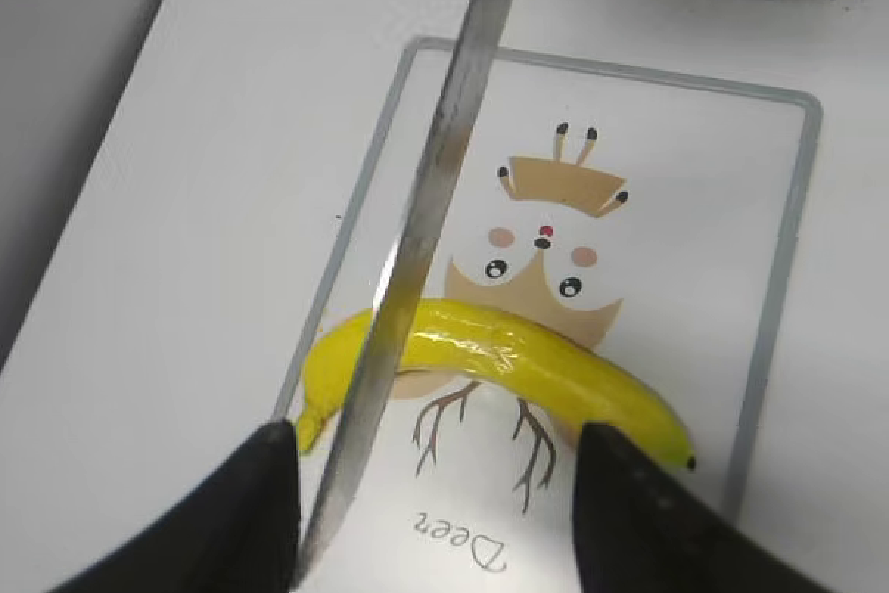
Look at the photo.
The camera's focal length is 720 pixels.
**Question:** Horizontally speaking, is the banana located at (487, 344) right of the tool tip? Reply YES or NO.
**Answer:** YES

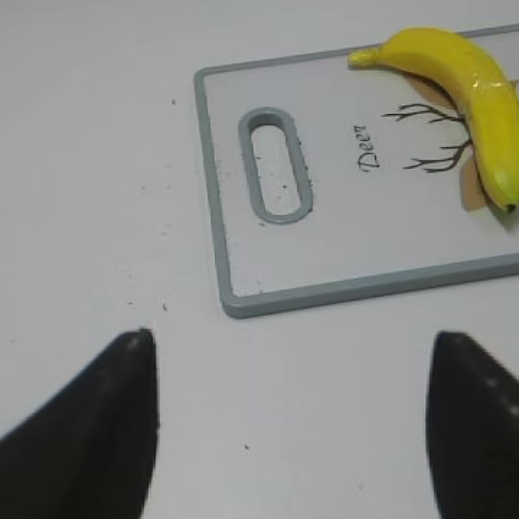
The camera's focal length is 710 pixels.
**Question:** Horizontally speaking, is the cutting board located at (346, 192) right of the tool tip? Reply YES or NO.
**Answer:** YES

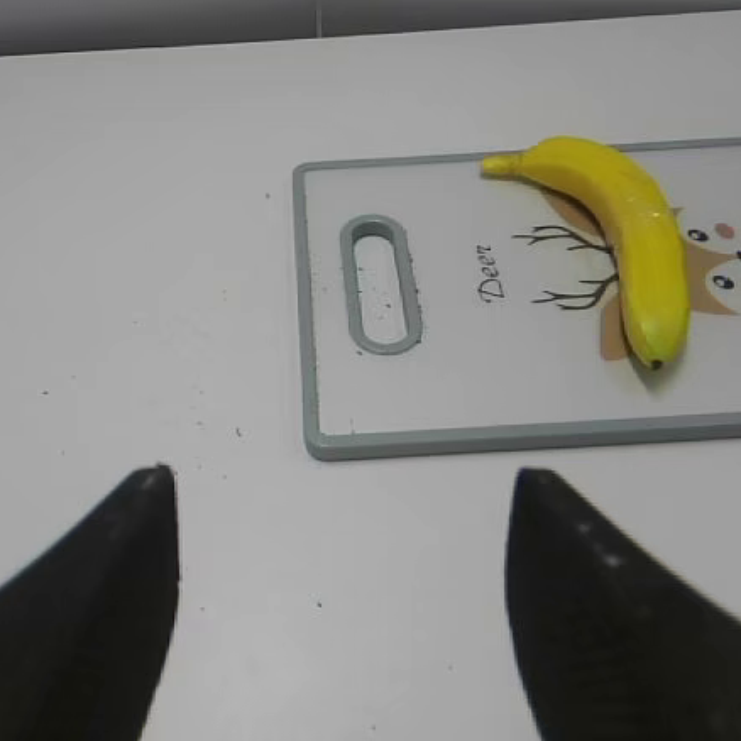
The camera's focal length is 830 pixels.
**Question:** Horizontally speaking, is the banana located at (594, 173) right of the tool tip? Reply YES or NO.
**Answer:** YES

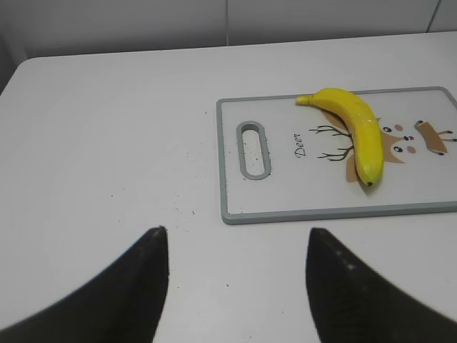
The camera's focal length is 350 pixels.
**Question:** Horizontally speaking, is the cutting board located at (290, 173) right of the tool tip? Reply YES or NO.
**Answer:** YES

